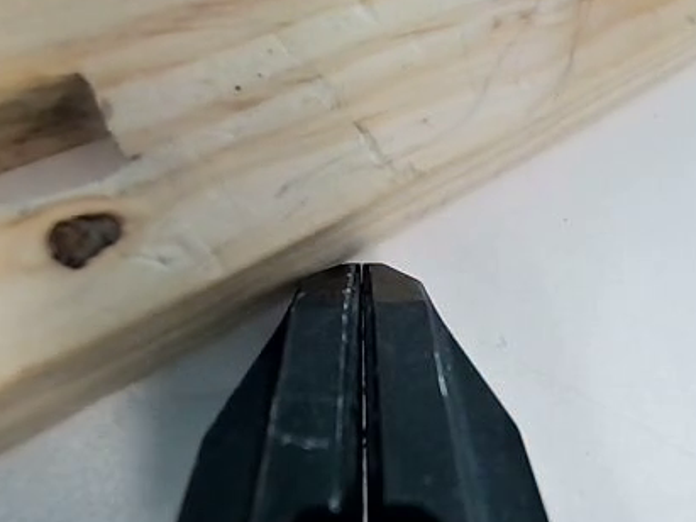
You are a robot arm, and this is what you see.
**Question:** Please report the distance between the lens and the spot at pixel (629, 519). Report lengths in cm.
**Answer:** about 9.6 cm

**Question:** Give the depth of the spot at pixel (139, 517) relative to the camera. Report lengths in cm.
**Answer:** about 8.0 cm

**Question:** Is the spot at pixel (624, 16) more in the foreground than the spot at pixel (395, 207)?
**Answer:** no

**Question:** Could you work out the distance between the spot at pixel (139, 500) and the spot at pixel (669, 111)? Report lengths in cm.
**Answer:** about 14.5 cm

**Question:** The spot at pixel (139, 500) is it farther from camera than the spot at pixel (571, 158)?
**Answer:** no

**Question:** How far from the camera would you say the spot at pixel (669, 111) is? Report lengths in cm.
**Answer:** about 13.0 cm

